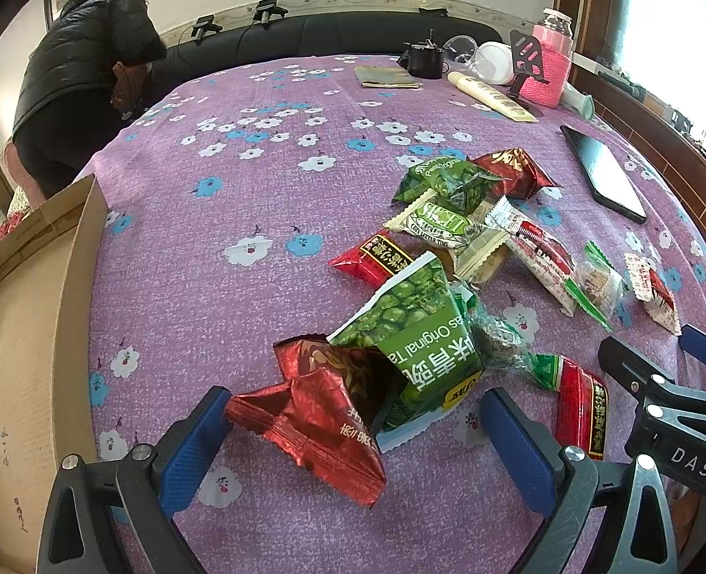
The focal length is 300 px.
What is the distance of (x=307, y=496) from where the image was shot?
3.47 inches

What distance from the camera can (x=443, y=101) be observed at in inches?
11.91

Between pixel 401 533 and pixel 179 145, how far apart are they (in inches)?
14.07

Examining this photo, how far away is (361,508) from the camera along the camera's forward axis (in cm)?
8.5

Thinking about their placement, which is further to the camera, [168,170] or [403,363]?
[168,170]

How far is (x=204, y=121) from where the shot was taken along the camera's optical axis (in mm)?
287

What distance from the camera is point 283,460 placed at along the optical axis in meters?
0.096

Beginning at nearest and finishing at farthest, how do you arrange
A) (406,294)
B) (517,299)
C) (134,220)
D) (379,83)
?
(406,294) → (517,299) → (134,220) → (379,83)

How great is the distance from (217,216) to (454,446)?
0.611 ft

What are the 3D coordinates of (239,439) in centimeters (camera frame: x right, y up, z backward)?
(-4.5, -6.0, -10.0)

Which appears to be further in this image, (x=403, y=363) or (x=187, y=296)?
(x=187, y=296)

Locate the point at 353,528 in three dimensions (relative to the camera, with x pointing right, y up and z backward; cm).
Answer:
(0.0, -8.6, -8.0)

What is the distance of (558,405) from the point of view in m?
0.102

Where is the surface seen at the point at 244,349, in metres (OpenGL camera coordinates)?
(-0.049, -0.027, -0.125)

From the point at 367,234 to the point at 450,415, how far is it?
105mm

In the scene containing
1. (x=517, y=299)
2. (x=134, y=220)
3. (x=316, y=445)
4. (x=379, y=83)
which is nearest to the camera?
(x=316, y=445)

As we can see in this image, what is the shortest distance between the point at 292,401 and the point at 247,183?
6.79 inches

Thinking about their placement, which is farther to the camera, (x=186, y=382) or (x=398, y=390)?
(x=186, y=382)

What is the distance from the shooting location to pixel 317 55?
1.040m

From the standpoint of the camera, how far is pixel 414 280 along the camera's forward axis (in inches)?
4.28

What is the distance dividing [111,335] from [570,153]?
44.0 centimetres

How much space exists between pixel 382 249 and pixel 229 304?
7.9 centimetres

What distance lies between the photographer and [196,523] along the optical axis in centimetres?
7.7
